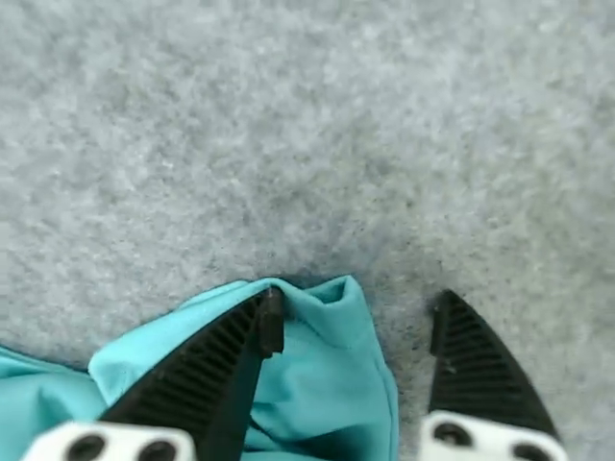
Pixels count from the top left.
The camera sees the surface at (x=363, y=408) at a depth of 122 mm.
From the lens, the surface at (x=511, y=278) is about 109 mm away.
The estimated depth of the surface at (x=266, y=127) from the camera is 97 mm.
When the surface at (x=127, y=368) and the surface at (x=186, y=63) are compared by distance to the camera, the closer is the surface at (x=186, y=63).
The surface at (x=206, y=163) lies at roughly 103 mm from the camera.
From the surface at (x=266, y=127) to the surface at (x=511, y=278) it is 70 mm.
The estimated depth of the surface at (x=495, y=293) from the camera is 112 mm.
